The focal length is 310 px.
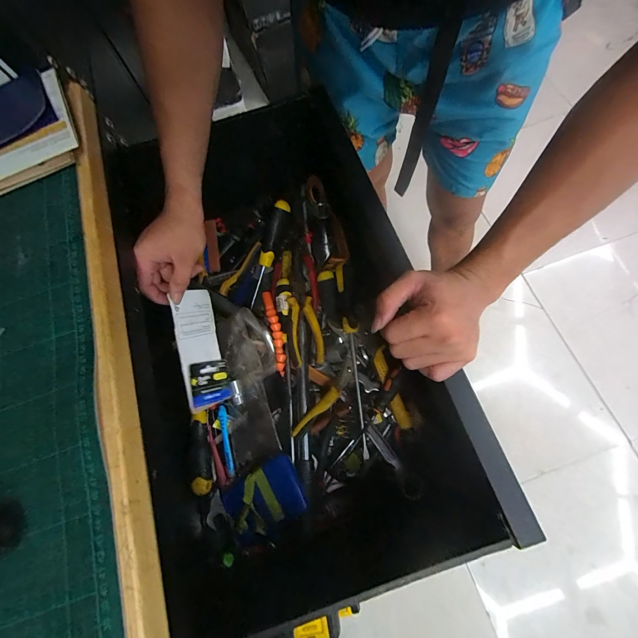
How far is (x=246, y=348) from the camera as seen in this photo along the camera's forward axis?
0.503m

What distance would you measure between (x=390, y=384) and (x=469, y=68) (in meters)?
0.451

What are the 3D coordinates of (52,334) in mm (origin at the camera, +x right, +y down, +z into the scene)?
(-237, 14, 276)

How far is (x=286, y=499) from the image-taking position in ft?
1.349

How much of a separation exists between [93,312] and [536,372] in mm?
1222

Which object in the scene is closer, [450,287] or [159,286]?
[450,287]

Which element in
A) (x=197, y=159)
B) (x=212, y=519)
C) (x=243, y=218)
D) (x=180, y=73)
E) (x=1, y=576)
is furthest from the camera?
(x=243, y=218)

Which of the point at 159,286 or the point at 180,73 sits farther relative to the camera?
the point at 159,286

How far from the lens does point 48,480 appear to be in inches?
9.27

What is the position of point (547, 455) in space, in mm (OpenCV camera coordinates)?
(684, 408, 929)

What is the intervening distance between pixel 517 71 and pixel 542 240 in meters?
0.307

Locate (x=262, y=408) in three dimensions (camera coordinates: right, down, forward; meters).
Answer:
(-0.085, 0.133, 0.464)

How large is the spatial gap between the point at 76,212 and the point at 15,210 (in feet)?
0.226

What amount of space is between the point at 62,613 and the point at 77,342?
19.3 centimetres

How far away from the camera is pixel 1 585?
21.4 cm

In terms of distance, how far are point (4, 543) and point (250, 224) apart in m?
0.517

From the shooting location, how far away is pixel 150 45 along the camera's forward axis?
0.314 metres

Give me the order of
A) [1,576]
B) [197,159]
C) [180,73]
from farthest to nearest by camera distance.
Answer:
[197,159] → [180,73] → [1,576]

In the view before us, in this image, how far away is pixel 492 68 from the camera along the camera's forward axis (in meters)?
0.423

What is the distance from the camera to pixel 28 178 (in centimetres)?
32.8

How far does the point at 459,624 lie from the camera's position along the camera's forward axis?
0.838 m

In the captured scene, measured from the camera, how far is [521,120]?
1.617 feet

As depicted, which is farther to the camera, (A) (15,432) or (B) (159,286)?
(B) (159,286)
